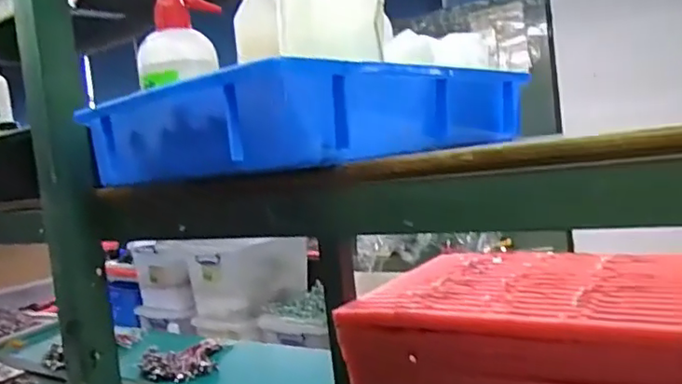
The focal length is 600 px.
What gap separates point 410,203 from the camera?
2.186 feet

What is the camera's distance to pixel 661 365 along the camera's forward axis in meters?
0.71

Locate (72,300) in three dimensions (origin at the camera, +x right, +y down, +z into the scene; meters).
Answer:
(-0.276, 0.111, 0.617)

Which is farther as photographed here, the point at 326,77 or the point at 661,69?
the point at 661,69

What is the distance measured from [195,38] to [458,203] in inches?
13.03

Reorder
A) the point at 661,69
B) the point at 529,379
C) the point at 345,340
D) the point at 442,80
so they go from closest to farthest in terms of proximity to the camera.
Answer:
the point at 442,80 < the point at 529,379 < the point at 345,340 < the point at 661,69

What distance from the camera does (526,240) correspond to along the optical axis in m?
2.46

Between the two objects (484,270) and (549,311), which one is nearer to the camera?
(549,311)

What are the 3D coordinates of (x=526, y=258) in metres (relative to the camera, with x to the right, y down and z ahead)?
(0.356, 0.127, 1.150)

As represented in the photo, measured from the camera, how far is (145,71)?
1.912 ft

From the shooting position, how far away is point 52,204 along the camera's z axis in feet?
2.04

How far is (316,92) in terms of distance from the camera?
1.430 ft

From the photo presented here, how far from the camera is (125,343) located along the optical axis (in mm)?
1773

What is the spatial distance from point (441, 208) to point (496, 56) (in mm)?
1925

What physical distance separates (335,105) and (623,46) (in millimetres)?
1970

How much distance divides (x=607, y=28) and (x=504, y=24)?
411 millimetres

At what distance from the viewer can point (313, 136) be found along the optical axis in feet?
1.45

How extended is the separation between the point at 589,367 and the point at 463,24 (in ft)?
6.35

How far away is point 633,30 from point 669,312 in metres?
1.58

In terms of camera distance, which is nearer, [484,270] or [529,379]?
[529,379]

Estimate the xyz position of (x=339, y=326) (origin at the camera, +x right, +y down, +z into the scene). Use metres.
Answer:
(-0.002, 0.211, 0.944)

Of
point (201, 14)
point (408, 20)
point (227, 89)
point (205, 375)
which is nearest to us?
point (227, 89)

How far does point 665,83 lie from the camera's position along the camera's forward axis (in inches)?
80.82
